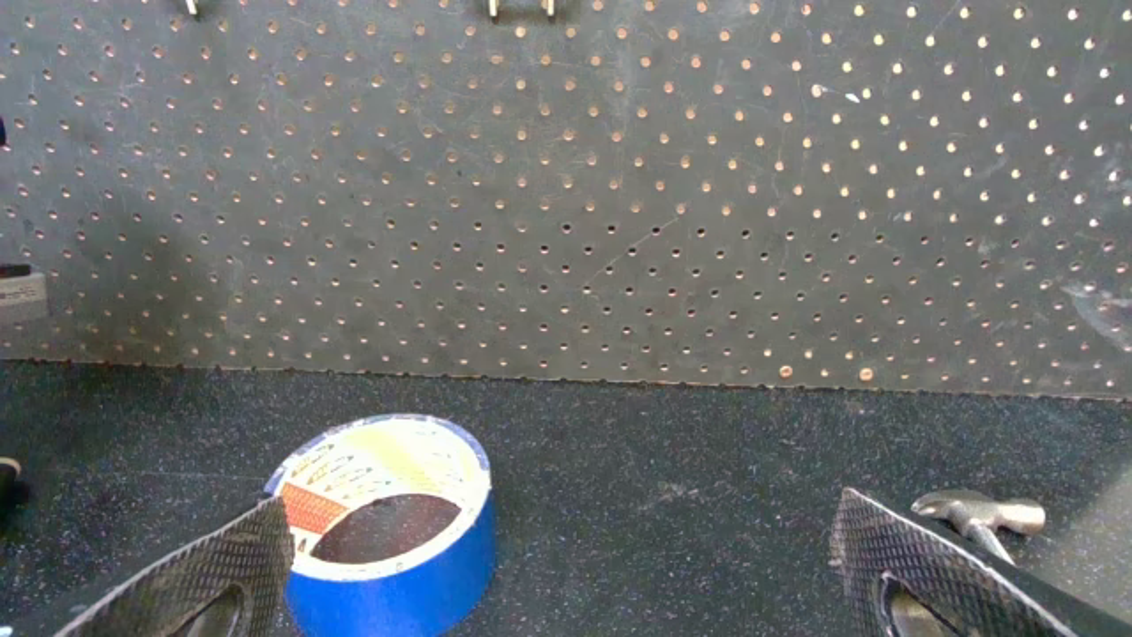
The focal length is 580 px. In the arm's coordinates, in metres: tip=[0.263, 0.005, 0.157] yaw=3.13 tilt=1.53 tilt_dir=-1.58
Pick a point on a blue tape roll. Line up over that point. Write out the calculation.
Blue tape roll: at (384, 521)
Going straight down, the gripper lands: below the picture
Gap right in the picture ≈ -0.086 m
Gap up in the picture ≈ 0.123 m
Picture right, in the arm's axes = (cos(yaw), sin(yaw)) = (cos(3.13), sin(3.13)) = (-1.000, 0.012)
Picture up, in the arm's axes = (-sin(yaw), cos(yaw)) = (-0.012, -1.000)
Move = gap right × picture right + gap up × picture up = -0.086 × (-1.000, 0.012) + 0.123 × (-0.012, -1.000) = (0.085, -0.124) m
New position = tip + move = (0.263, 0.005) + (0.085, -0.124) = (0.348, -0.119) m
Length of the move = √(0.085² + (-0.124)²) = 0.150 m
Lined up to begin with (within 0.02 m)? 0.150 ≥ 0.02, so no
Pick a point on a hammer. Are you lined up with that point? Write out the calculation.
Hammer: at (979, 514)
Going straight down, the gripper lands: below the picture
Gap right in the picture ≈ 0.204 m
Gap up in the picture ≈ 0.127 m
Picture right, in the arm's axes = (cos(yaw), sin(yaw)) = (cos(3.13), sin(3.13)) = (-1.000, 0.012)
Picture up, in the arm's axes = (-sin(yaw), cos(yaw)) = (-0.012, -1.000)
Move = gap right × picture right + gap up × picture up = 0.204 × (-1.000, 0.012) + 0.127 × (-0.012, -1.000) = (-0.206, -0.125) m
New position = tip + move = (0.263, 0.005) + (-0.206, -0.125) = (0.057, -0.120) m
Length of the move = √((-0.206)² + (-0.125)²) = 0.241 m
Lined up (within 0.02 m)? 0.241 ≥ 0.02, so no
